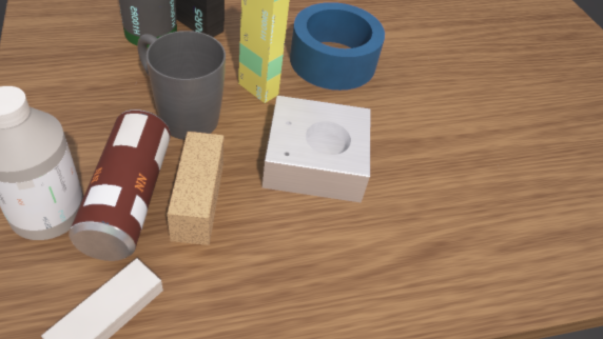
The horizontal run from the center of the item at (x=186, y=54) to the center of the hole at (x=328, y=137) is 148 millimetres.
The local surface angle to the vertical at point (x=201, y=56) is 3 deg.
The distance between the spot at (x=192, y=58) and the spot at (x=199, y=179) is 150 millimetres.
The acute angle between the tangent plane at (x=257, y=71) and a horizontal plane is 90 deg.
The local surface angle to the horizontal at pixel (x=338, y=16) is 90 deg.
